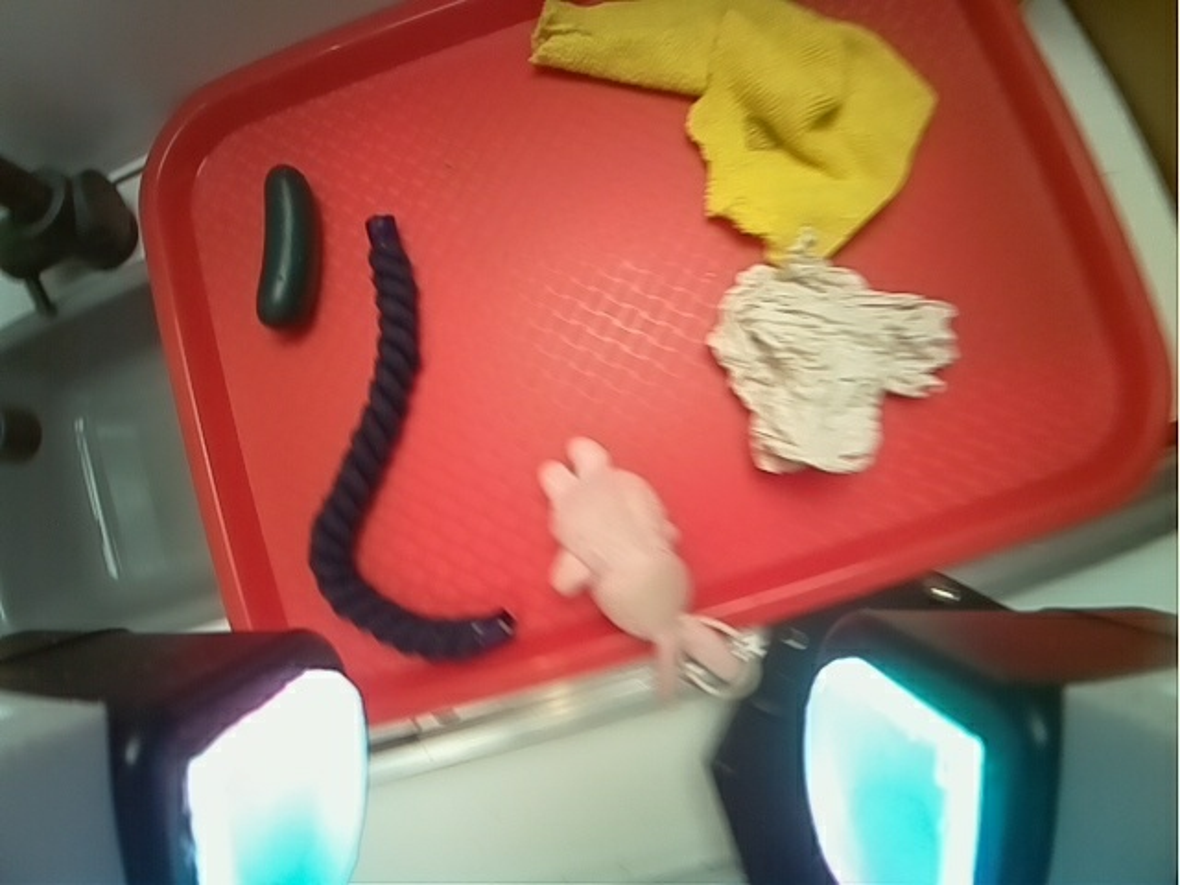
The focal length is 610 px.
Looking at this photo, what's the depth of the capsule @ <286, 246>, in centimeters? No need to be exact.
27

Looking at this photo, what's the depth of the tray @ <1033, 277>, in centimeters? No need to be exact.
25

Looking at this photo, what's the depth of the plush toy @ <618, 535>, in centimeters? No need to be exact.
25

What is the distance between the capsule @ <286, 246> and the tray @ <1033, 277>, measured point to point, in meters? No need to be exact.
0.33

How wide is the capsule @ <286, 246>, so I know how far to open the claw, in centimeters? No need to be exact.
2

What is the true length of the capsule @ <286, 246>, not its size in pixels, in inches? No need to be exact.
3

